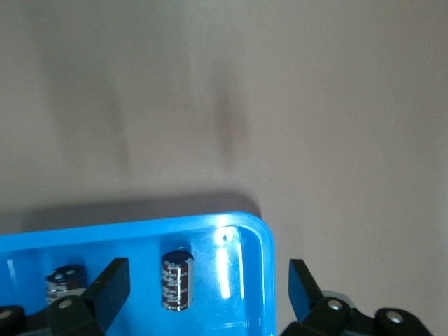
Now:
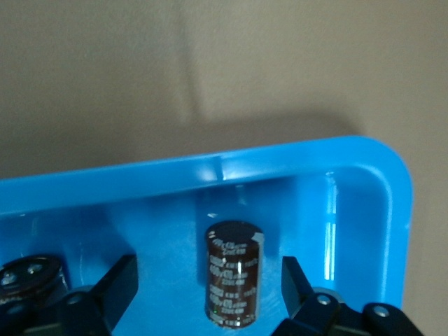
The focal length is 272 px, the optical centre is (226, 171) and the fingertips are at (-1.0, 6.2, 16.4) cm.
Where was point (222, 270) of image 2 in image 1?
[168, 277]
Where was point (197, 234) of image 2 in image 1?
[159, 257]
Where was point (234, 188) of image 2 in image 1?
[179, 235]
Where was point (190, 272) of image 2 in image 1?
[155, 280]
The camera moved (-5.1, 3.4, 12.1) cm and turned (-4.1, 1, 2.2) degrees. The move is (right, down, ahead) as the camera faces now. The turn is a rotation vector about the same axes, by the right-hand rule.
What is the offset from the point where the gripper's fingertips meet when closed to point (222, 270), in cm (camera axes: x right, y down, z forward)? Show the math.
In image 1: (168, 277)
Lens distortion: small
Corrected for the turn = (168, 277) rotated by (4.1, -1, -2.2) degrees = (168, 258)
Shift in x = 168 - 222 = -54 px
Pixels from centre = 168 - 226 = -58 px
Depth = (focal length · move right - pixels from centre · move ahead) / shift = (272 · (-5.1) - (-58) · 12.1) / (-54) = (-1387.2 - (-701.8)) / (-54) = -685.4 / (-54) = 12.7 cm
Right of the camera = (x - centre x) · depth / focal length = (222 - 226) · 12.7 / 272 = -0.2 cm
Down from the camera = (y - centre y) · depth / focal length = (270 - 171) · 12.7 / 272 = 4.6 cm
Offset = (right, down, depth) - fingertips = (-0.2, 4.6, 12.7) - (-1.0, 6.2, 16.4) = (0.8, -1.6, -3.7) cm
Would the fingertips close on that exact spot? no
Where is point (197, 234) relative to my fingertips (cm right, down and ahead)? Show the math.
In image 1: (159, 257)
Lens distortion: small
Corrected for the turn = (159, 257) rotated by (4.1, -1, -2.2) degrees = (158, 239)
Shift in x = 158 - 197 = -39 px
Pixels from centre = 158 - 226 = -68 px
Depth = (focal length · move right - pixels from centre · move ahead) / shift = (272 · (-5.1) - (-68) · 12.1) / (-39) = (-1387.2 - (-822.8)) / (-39) = -564.4 / (-39) = 14.5 cm
Right of the camera = (x - centre x) · depth / focal length = (197 - 226) · 14.5 / 272 = -1.5 cm
Down from the camera = (y - centre y) · depth / focal length = (234 - 171) · 14.5 / 272 = 3.4 cm
Offset = (right, down, depth) - fingertips = (-1.5, 3.4, 14.5) - (-1.0, 6.2, 16.4) = (-0.5, -2.8, -1.9) cm
Would the fingertips close on that exact spot? no
